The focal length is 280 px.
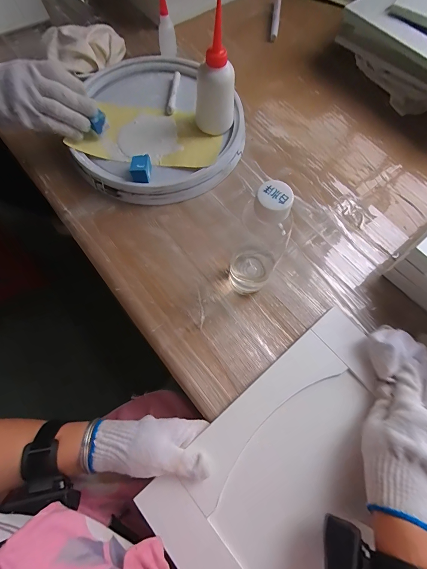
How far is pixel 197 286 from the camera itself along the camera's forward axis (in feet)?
1.34

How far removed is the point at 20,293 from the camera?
4.046 feet

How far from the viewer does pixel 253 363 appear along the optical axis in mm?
374

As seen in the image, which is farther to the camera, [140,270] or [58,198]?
[58,198]

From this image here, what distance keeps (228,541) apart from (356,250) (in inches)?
16.08

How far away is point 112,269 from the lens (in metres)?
0.42

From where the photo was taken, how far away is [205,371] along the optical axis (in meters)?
0.37

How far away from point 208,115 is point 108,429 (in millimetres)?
470

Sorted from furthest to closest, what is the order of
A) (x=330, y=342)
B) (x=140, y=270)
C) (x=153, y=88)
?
(x=153, y=88)
(x=140, y=270)
(x=330, y=342)

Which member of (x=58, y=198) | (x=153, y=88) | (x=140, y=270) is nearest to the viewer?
(x=140, y=270)

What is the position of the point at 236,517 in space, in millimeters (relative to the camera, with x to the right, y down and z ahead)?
(26, 255, 309)

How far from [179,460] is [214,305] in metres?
0.19

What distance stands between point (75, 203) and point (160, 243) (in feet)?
0.54

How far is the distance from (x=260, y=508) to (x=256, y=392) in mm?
121

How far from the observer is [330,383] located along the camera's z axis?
35.5 centimetres

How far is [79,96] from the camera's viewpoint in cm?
41.6

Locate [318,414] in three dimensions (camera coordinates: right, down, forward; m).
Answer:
(0.128, 0.158, 0.342)

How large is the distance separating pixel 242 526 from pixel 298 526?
0.06 metres

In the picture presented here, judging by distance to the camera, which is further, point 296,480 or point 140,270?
point 140,270

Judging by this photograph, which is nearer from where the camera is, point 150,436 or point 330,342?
point 150,436

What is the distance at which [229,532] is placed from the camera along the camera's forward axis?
1.001 ft

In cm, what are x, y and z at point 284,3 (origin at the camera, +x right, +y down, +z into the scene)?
(16.0, -63.1, 63.4)

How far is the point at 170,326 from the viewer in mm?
388
